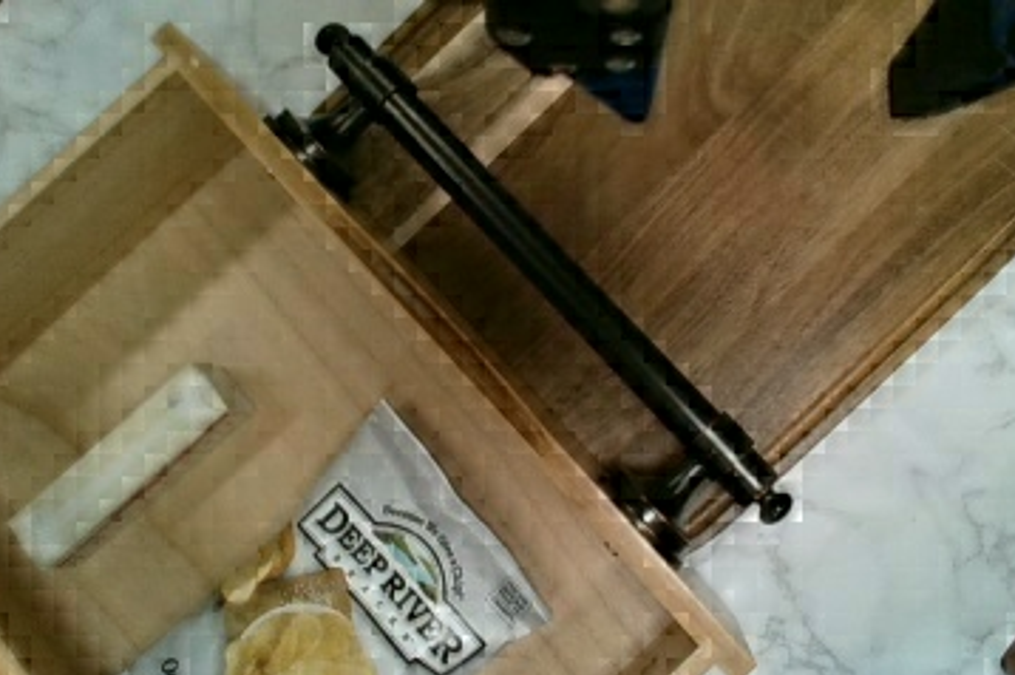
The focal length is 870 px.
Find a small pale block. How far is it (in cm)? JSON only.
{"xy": [120, 460], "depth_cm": 41.0}
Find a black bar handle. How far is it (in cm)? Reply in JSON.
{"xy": [554, 285], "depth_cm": 38.8}
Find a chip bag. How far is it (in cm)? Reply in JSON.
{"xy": [375, 577], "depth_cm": 40.4}
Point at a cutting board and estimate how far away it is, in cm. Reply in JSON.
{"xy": [806, 242], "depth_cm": 45.2}
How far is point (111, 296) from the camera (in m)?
0.46
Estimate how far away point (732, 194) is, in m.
0.46
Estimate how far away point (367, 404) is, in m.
0.45
